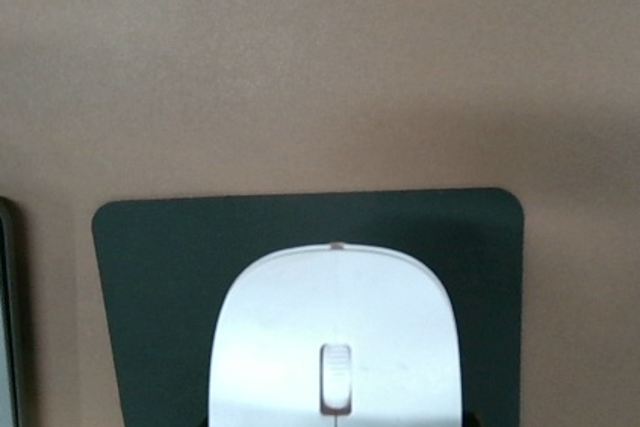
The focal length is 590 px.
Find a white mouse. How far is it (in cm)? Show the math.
Location: (335, 376)
Opposite edges: (209, 419), (460, 419)
Apparent size = 460 − 209 = 251 px
Physical size ≈ 5.8 cm
Depth = focal length × physical size ÷ apparent size = 590 × 5.8 ÷ 251 = 13.6 cm
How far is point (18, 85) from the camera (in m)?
0.214
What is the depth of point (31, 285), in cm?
23.3
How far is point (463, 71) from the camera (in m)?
0.204
